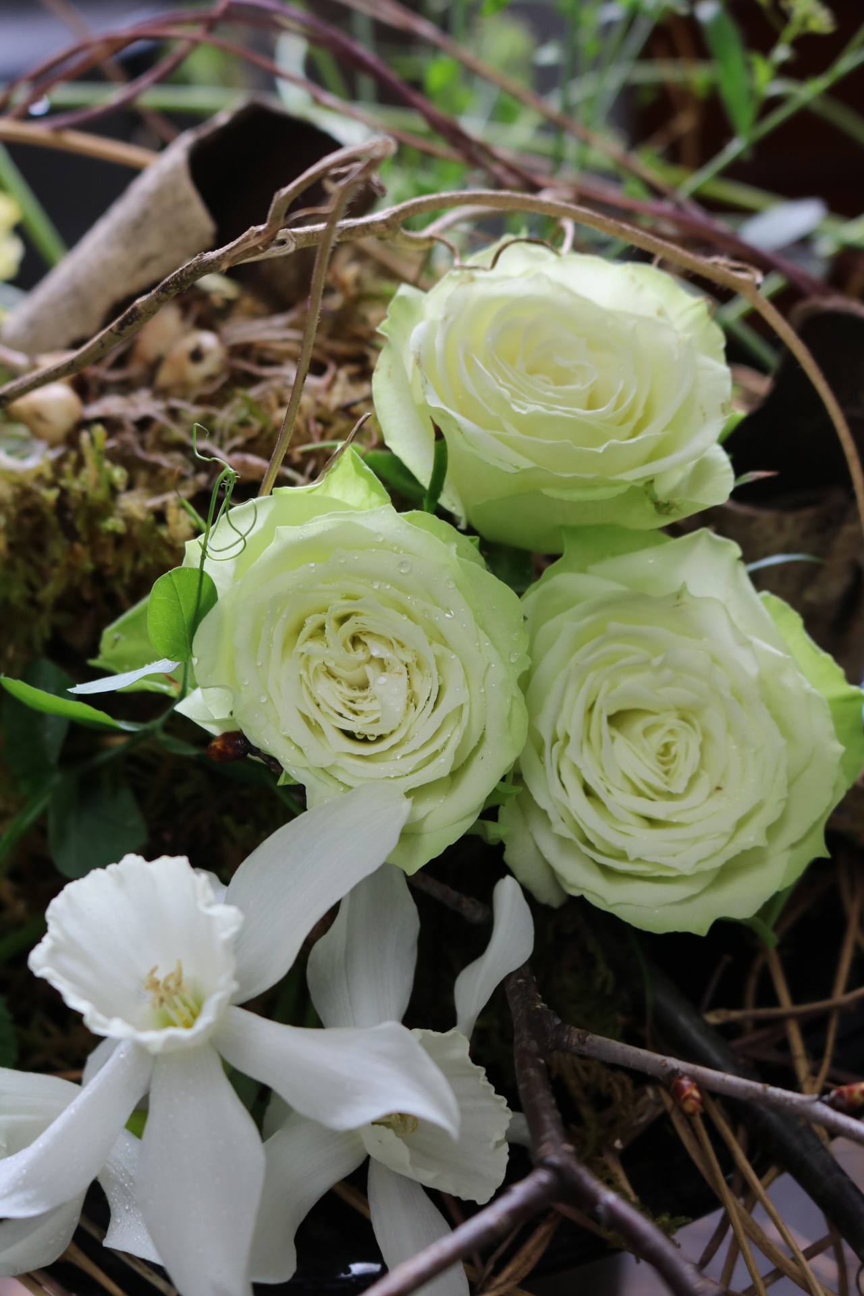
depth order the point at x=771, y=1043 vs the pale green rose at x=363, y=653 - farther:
the point at x=771, y=1043
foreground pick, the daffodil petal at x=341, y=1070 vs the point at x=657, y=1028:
the daffodil petal at x=341, y=1070
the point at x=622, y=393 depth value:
24.2 centimetres
